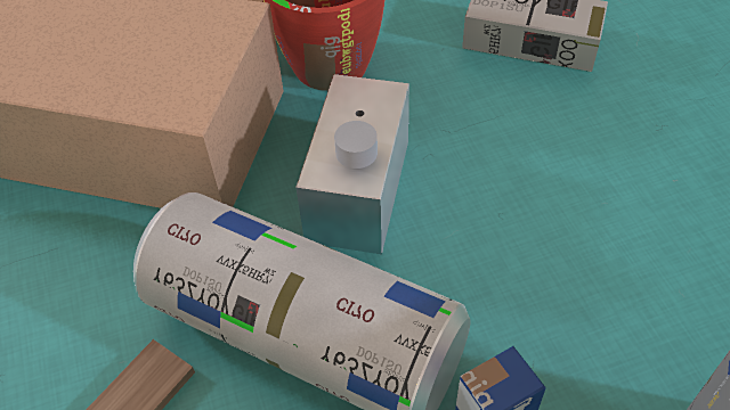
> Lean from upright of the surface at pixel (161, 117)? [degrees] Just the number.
90
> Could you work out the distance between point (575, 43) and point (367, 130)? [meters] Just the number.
0.15
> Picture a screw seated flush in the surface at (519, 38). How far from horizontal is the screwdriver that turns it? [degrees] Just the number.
0
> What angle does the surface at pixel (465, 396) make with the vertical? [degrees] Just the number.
0
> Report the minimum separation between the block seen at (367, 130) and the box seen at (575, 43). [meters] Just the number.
0.08
